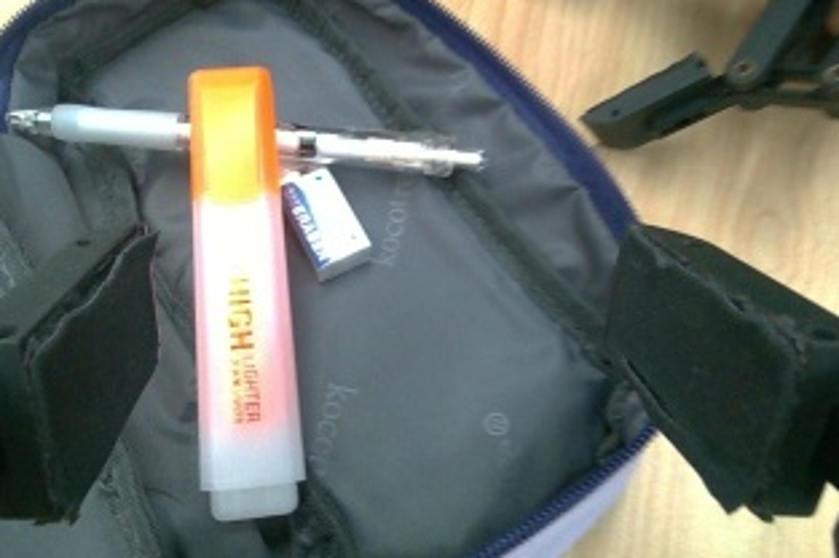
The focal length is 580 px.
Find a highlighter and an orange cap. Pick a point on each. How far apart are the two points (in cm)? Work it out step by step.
Highlighter: at (253, 470), depth: about 14.1 cm
Orange cap: at (237, 175), depth: about 16.1 cm
Offset across the image: about 7.5 cm
Depth offset = 16.1 - 14.1 = 2.0 cm
Straight-line distance = sqrt(offset across the image^2 + depth offset^2) = sqrt(7.5^2 + 2.0^2) = 7.8 cm
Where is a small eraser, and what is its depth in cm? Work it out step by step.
Location: (323, 221)
Edges: (300, 173), (348, 268)
Span in pixels = sqrt((348 - 300)^2 + (268 - 173)^2) = 106 px
Actual span: about 3.4 cm
Distance from the camera = focal length * actual span / span in pixels = 580 * 3.4 / 106 = 18.6 cm
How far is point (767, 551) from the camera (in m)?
0.159
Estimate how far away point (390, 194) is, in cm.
19.2
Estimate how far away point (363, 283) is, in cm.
18.1
